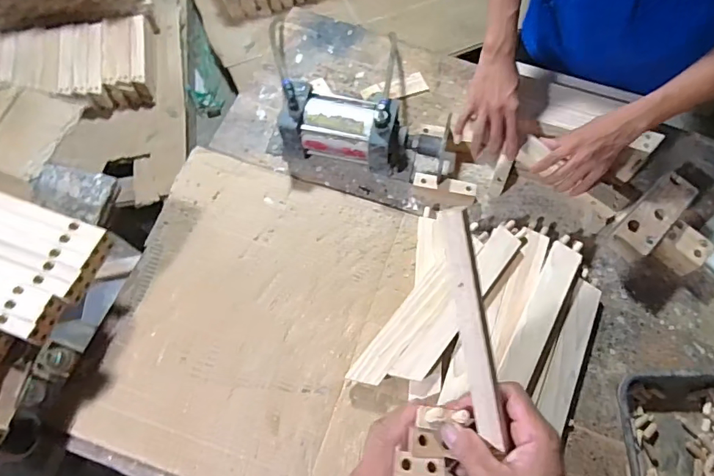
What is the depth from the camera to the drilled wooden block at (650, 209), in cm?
75.5
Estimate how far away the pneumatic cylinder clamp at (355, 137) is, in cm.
80.6
